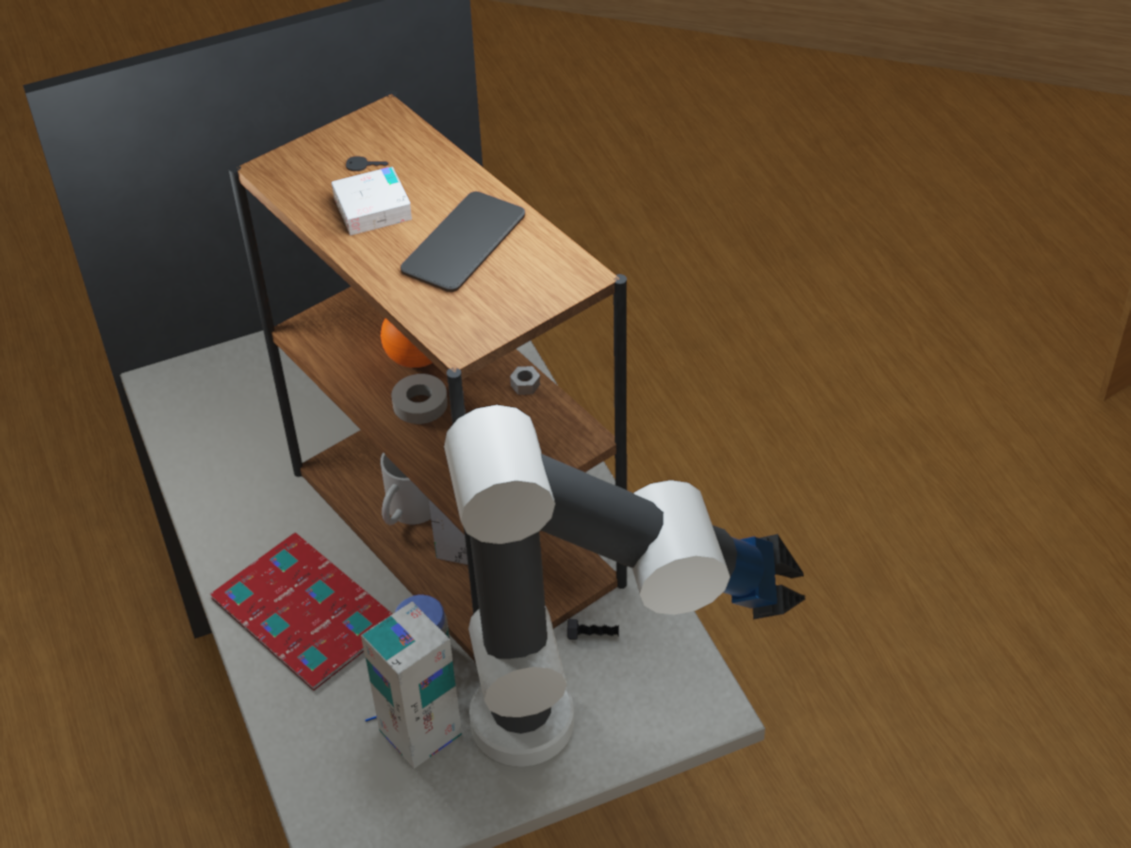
**Question:** Estimate how far pixel (395, 561) lies from the phone at (463, 241) in the physical scene. Give it in feet.
**Answer:** That's roughly 1.8 feet.

**Question:** How far from the camera would you say the book at (302, 610) is, in feet?
**Answer:** I'd estimate 7.5 feet.

**Question:** Does the camera see the box at (413, 684) from a shorter distance than pixel (450, 561)? Reply YES or NO.
**Answer:** YES.

**Question:** Does the camera see pixel (334, 635) at a greater distance than the phone at (463, 241)? Reply YES or NO.
**Answer:** YES.

**Question:** Estimate how far from the lens pixel (395, 561) is. Give it in feet.
**Answer:** 7.6 feet from the camera.

**Question:** In this picture, how far from the camera is pixel (314, 118), in feet?
**Answer:** Depth: 8.0 feet.

**Question:** From the camera's point of view, is pixel (297, 542) or pixel (43, 636) farther away?
**Answer:** Probably pixel (43, 636).

